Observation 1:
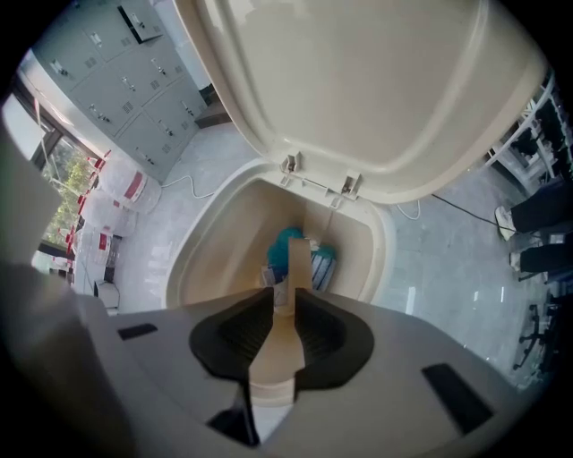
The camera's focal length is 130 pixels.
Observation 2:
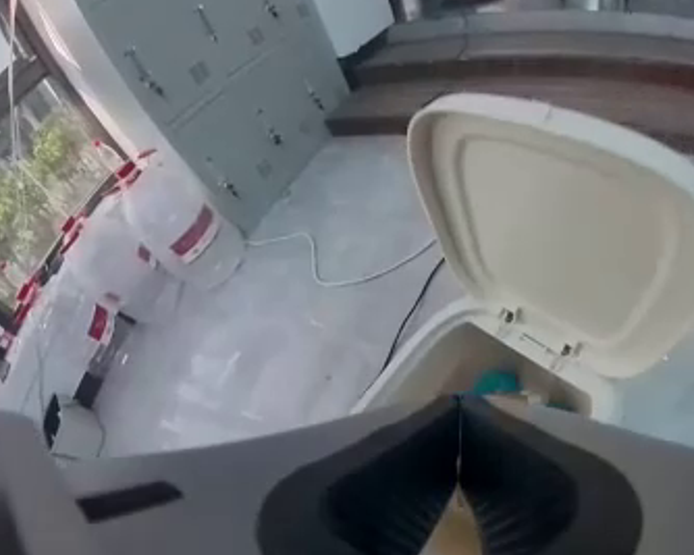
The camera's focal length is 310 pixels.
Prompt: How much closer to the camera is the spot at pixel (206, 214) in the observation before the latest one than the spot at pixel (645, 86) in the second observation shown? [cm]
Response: 51.7 cm

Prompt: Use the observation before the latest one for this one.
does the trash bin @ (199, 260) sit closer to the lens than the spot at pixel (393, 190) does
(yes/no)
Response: no

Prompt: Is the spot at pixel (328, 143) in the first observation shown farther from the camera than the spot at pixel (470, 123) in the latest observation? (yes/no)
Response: no

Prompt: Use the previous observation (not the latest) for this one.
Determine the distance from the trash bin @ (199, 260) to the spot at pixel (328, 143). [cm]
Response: about 20.6 cm

